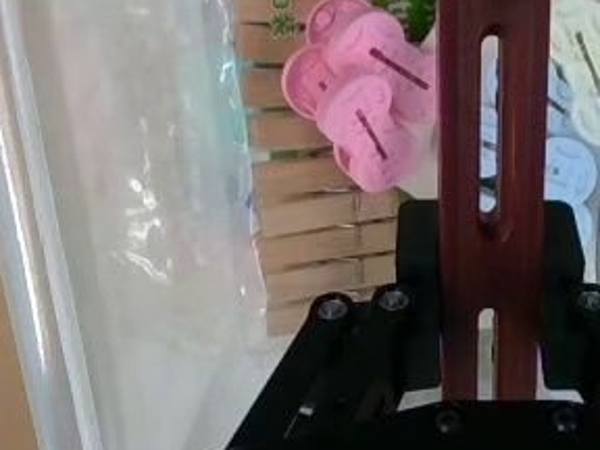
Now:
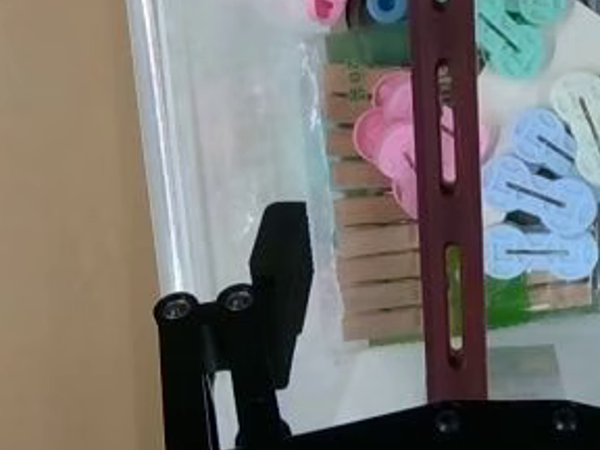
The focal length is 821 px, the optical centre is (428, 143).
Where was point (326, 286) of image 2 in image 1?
[246, 272]
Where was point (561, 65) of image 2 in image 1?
out of view
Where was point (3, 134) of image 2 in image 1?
out of view
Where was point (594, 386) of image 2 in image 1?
hidden
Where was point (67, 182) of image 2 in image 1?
out of view
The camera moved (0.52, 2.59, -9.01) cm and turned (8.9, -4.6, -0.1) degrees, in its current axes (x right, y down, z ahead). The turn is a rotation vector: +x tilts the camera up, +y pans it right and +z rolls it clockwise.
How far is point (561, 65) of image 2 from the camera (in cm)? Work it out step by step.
Same point in image 1: out of view, so can't triangulate
Depth by eye ≈ 37.2 cm
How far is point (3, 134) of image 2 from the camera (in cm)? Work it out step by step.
Same point in image 1: out of view, so can't triangulate
Depth by eye ≈ 46.3 cm
